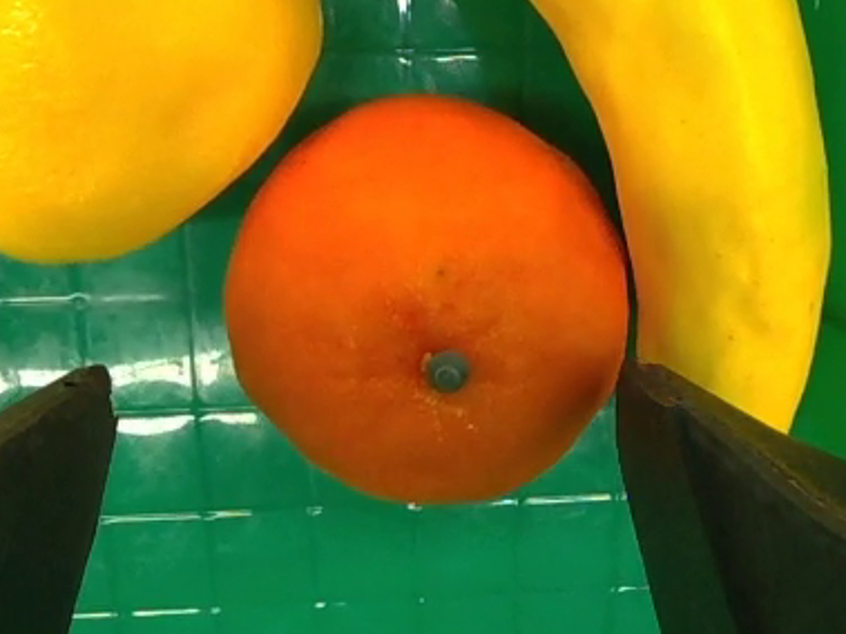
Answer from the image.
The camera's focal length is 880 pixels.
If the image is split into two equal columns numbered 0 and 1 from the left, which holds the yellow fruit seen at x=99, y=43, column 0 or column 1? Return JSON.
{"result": "column 0"}
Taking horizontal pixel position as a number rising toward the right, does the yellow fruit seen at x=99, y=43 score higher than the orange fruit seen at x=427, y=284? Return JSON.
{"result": "no"}
